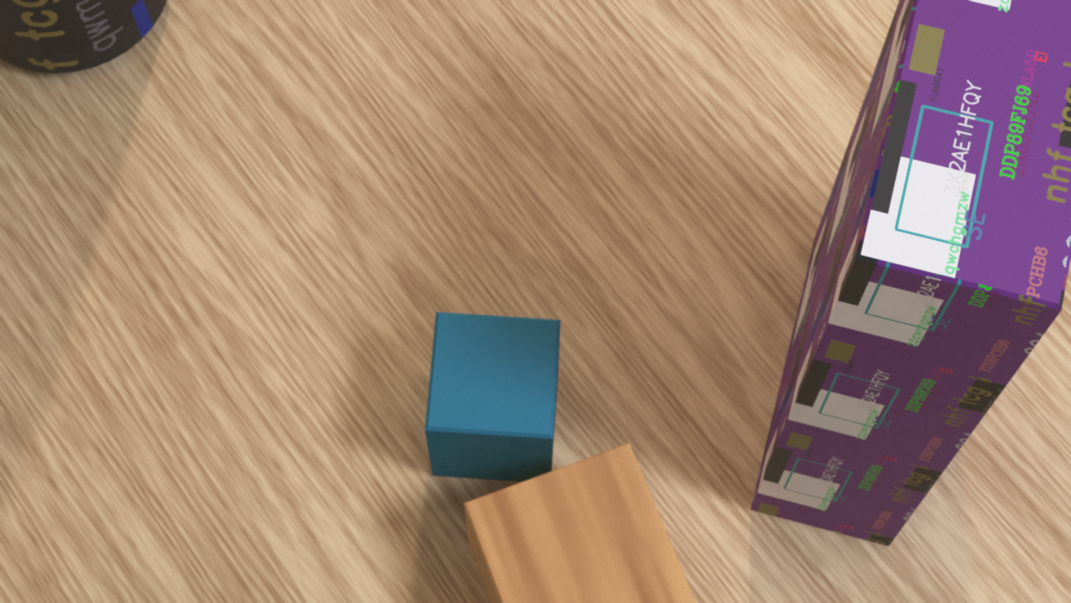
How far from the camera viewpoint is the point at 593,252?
54.6cm

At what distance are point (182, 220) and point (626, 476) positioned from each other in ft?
0.547

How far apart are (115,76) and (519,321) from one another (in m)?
0.167

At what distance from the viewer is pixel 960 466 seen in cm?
52.1

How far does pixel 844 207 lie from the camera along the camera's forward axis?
0.431 metres

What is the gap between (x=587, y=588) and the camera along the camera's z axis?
46.0cm

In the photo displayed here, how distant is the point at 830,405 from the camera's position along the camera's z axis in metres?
0.423

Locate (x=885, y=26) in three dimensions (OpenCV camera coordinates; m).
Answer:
(0.111, -0.087, 0.575)

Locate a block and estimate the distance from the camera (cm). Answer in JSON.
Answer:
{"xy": [492, 396], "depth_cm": 48.2}

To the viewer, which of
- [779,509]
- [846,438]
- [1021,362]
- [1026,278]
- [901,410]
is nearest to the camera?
[1026,278]

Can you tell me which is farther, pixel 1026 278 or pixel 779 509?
pixel 779 509

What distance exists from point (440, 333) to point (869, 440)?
120 mm

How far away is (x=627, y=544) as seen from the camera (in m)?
0.465

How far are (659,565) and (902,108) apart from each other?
0.501ft

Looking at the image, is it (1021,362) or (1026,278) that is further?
(1021,362)

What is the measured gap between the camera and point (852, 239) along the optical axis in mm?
371

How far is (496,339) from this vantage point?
0.488m

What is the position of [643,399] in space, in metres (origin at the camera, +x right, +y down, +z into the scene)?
(0.031, 0.029, 0.528)
